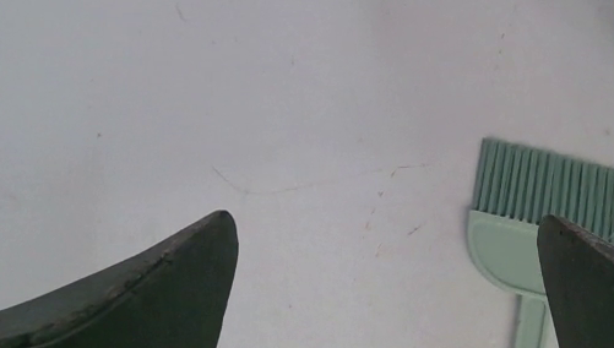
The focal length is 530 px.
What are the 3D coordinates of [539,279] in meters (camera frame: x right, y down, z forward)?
(0.171, 0.078, 0.368)

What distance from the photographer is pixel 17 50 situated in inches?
18.51

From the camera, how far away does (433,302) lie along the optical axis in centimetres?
37.2

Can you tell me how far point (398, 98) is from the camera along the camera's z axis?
423mm

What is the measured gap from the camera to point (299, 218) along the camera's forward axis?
0.40m

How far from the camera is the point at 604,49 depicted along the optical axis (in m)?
0.42

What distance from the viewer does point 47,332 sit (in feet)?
0.25

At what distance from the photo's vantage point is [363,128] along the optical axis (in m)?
0.42

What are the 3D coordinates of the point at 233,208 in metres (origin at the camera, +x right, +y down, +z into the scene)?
(-0.053, 0.026, 0.409)

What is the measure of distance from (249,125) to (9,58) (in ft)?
0.68

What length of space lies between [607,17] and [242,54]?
1.050 feet

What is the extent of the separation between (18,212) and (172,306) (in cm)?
36.2

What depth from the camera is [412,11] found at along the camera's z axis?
447 mm

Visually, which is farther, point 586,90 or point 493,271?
point 586,90

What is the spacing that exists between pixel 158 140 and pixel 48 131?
86 millimetres

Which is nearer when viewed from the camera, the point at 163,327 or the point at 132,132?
the point at 163,327

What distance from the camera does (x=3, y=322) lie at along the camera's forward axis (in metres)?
0.08

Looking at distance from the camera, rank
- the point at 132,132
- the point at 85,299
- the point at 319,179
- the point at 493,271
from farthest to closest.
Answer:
the point at 132,132 > the point at 319,179 > the point at 493,271 > the point at 85,299

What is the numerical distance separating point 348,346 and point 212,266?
25.8 cm

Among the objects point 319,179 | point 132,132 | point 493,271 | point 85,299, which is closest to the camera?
point 85,299

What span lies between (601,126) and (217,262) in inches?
14.70

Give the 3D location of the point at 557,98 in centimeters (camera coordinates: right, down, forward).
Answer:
(20.7, -6.3, 41.0)

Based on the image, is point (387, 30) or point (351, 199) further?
point (387, 30)
